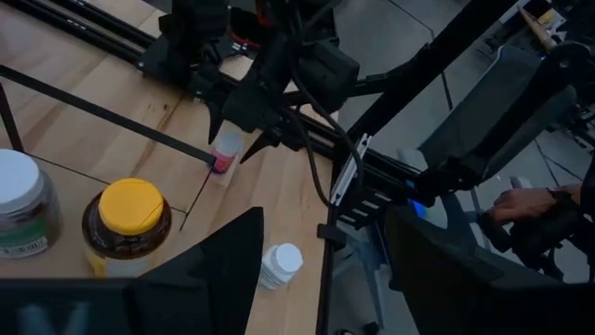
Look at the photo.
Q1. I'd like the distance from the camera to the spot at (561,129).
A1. Looks like 427.8 centimetres.

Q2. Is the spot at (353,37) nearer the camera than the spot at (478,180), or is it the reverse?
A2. The spot at (478,180).

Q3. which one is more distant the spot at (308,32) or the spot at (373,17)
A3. the spot at (373,17)

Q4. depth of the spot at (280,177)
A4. It's 57.0 centimetres away.

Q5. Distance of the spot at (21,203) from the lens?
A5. The depth is 23.4 centimetres.

